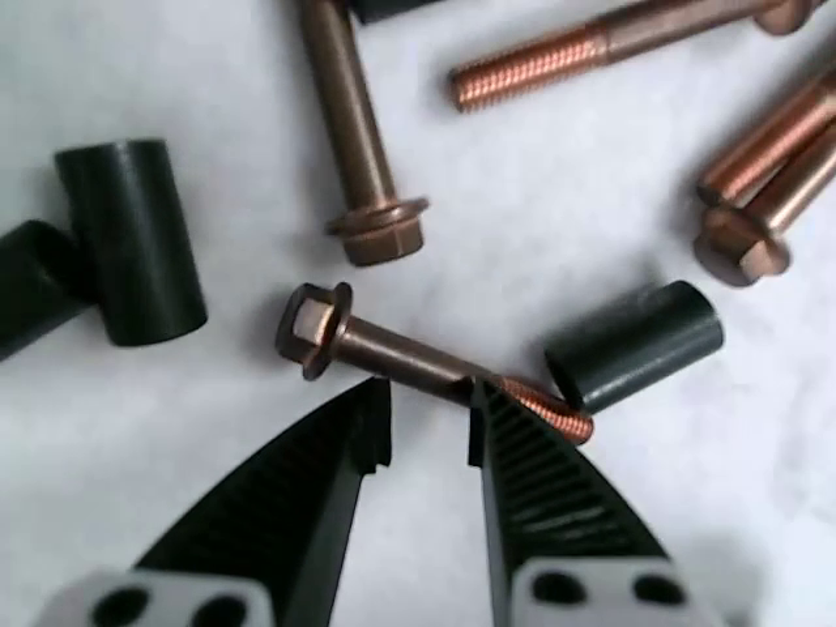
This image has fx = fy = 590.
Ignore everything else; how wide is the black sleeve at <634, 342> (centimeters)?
1.7
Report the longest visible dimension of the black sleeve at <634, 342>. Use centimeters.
3.6
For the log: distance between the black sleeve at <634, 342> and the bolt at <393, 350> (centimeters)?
5.0
